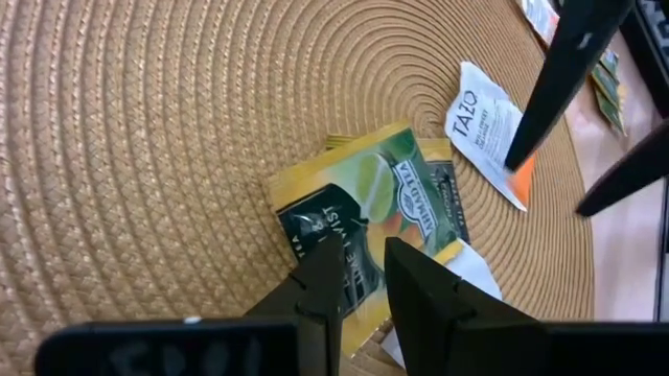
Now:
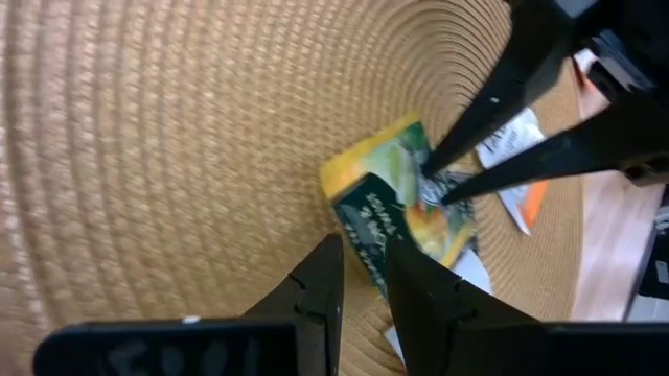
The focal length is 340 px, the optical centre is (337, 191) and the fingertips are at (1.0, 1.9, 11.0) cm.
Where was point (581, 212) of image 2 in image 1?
[580, 179]
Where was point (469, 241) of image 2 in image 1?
[458, 230]
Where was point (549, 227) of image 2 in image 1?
[547, 200]
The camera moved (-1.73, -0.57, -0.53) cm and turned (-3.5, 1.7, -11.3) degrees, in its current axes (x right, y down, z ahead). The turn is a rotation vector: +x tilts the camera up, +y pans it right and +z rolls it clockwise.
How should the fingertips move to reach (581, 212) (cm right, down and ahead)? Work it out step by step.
Match in image 1: (580, 179)
Lens distortion: small, but the shift is too small to rely on once the turn is undone
Depth by eye ≈ 28.7 cm
Right of the camera ≈ 20.9 cm
Down from the camera ≈ 1.8 cm
Offset = (right, down, depth) - fingertips = (20.9, 1.8, 28.7) - (1.0, 1.9, 11.0) = (19.9, -0.1, 17.7) cm
Is that point where the fingertips would close? no
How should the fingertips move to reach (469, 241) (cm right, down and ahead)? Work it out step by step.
Match in image 1: (458, 230)
Lens distortion: small
With the camera's turn undone = (458, 230) rotated by (3.5, -1.7, 11.3) degrees = (438, 230)
Disparity in x = 438 - 469 = -31 px
Pixels from centre = 438 - 337 = 101 px
Depth = (focal length · move right - pixels from centre · move ahead) / disparity = (340 · (-1.73) - 101 · (-0.53)) / (-31) = (-588.2 - (-53.53)) / (-31) = -534.67 / (-31) = 17.2 cm
Right of the camera = (x - centre x) · depth / focal length = (469 - 337) · 17.2 / 340 = 6.7 cm
Down from the camera = (y - centre y) · depth / focal length = (241 - 191) · 17.2 / 340 = 2.5 cm
Offset = (right, down, depth) - fingertips = (6.7, 2.5, 17.2) - (1.0, 1.9, 11.0) = (5.7, 0.6, 6.2) cm
Is that point where the fingertips would close? no
